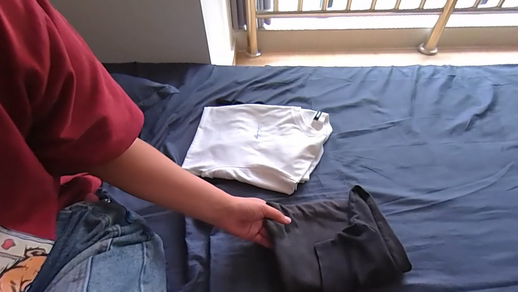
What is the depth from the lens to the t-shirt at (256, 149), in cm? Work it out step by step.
Edges: (196, 131), (321, 156)
Physical size across the view ~ 34.4 cm
Size in pixels = sqrt((321 - 196)**2 + (156 - 131)**2) = 127 px
Focal length ~ 250 px
Depth = focal length * physical size / size in pixels = 250 * 34.4 / 127 = 67.7 cm
